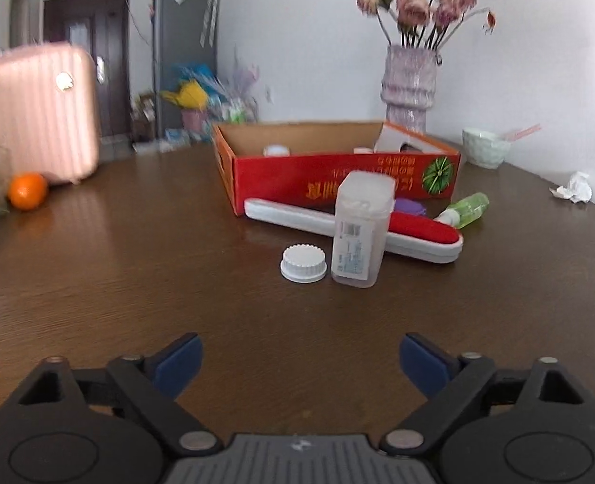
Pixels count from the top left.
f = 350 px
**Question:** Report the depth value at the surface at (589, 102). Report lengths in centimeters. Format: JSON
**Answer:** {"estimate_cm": 51}

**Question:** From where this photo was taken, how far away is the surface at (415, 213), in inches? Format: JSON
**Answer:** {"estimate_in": 15}

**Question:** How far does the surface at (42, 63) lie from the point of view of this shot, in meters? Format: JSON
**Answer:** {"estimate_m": 0.38}

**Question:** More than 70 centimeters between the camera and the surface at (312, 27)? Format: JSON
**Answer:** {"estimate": true}

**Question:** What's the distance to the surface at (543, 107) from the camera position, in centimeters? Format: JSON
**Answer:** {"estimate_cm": 62}

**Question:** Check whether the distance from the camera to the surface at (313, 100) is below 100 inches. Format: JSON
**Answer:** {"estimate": true}

